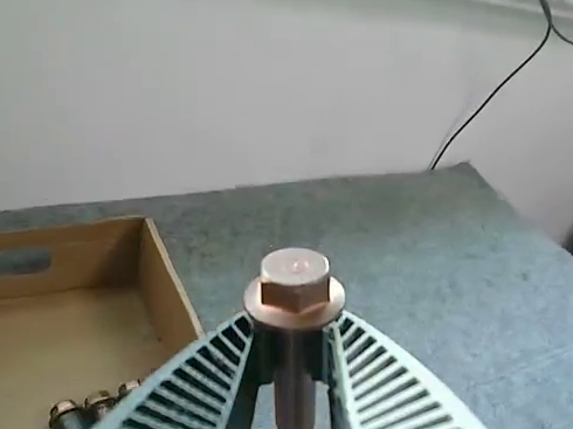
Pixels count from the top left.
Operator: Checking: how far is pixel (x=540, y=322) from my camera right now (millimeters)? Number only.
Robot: 527
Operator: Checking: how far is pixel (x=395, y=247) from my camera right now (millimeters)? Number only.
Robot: 566
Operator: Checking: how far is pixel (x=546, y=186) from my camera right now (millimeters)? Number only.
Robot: 902
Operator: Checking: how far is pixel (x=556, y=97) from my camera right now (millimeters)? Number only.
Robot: 749
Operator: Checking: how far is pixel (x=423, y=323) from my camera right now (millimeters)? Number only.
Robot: 481
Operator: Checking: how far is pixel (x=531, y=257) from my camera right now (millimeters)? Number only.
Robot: 624
